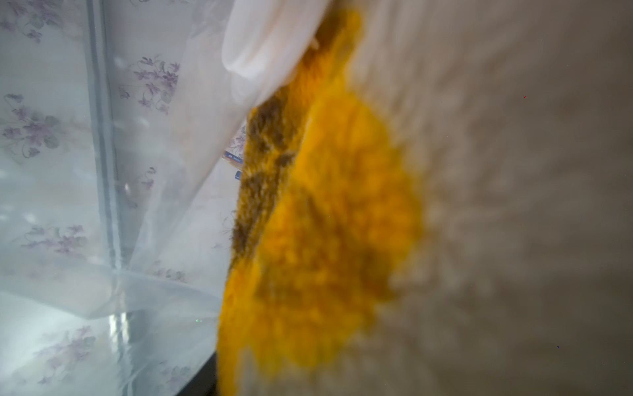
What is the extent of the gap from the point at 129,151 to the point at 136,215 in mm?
135

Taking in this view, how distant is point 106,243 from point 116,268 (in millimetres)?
56

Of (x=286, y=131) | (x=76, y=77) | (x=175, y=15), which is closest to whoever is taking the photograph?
(x=286, y=131)

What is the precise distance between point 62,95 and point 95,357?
1.724 feet

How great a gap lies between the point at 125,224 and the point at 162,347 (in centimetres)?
29.2

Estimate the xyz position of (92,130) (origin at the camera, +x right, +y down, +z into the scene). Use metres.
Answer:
(-0.474, -0.131, 0.466)

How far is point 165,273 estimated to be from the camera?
1.769 ft

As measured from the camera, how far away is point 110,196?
0.466m

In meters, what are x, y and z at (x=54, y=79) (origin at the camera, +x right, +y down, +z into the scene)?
(-0.526, -0.218, 0.442)

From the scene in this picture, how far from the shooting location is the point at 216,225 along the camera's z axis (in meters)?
0.577

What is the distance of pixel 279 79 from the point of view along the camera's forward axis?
6.7cm

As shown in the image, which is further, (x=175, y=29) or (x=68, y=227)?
(x=175, y=29)

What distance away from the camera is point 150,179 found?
1.694 feet

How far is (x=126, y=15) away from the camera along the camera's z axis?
18.87 inches

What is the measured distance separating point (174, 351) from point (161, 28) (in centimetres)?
71.9

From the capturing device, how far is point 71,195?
0.464 metres

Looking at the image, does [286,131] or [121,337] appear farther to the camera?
[121,337]

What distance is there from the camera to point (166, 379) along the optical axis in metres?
0.547

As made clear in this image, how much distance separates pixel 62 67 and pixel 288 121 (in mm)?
668

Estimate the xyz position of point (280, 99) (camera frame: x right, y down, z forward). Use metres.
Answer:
(-0.012, -0.029, 0.071)

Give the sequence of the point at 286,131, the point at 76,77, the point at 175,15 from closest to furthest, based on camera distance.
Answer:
the point at 286,131 → the point at 76,77 → the point at 175,15

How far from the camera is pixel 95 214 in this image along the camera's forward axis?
480 millimetres

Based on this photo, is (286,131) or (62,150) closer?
(286,131)
